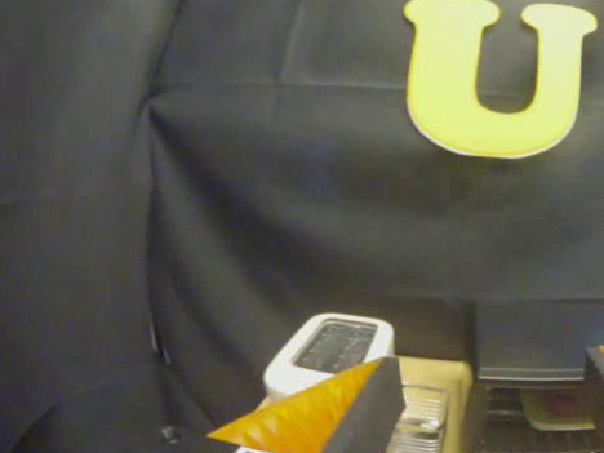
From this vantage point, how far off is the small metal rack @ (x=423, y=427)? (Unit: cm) 45.4 cm
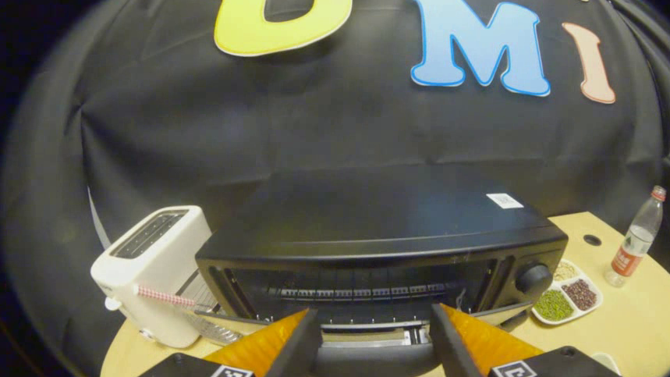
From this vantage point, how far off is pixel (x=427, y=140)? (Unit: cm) 45.0 cm
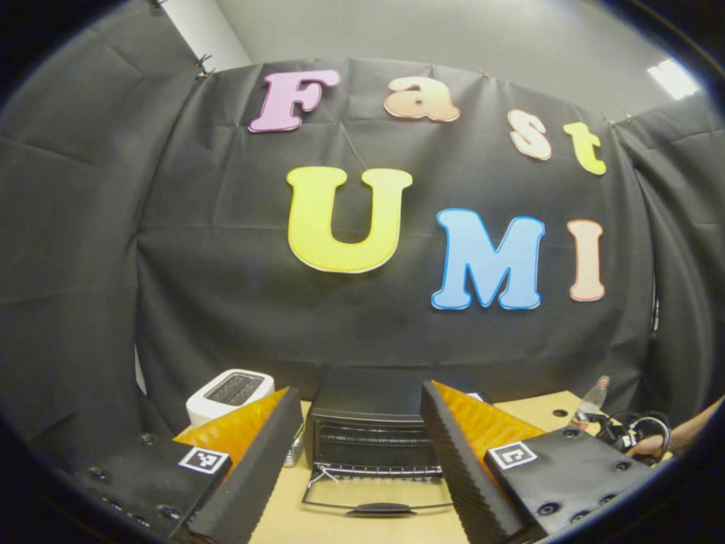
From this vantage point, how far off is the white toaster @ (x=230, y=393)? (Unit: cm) 46.3 cm
